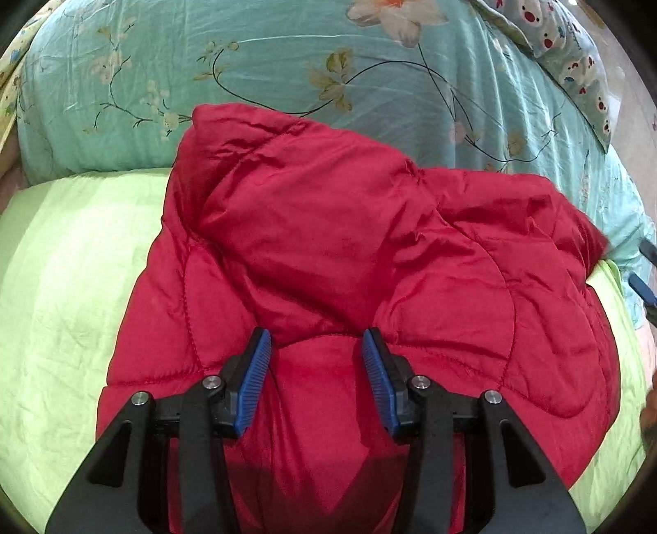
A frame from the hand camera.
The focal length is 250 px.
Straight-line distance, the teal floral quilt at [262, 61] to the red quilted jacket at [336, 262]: 21 cm.
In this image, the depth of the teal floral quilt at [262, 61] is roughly 17 cm.
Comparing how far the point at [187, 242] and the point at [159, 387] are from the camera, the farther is the point at [187, 242].
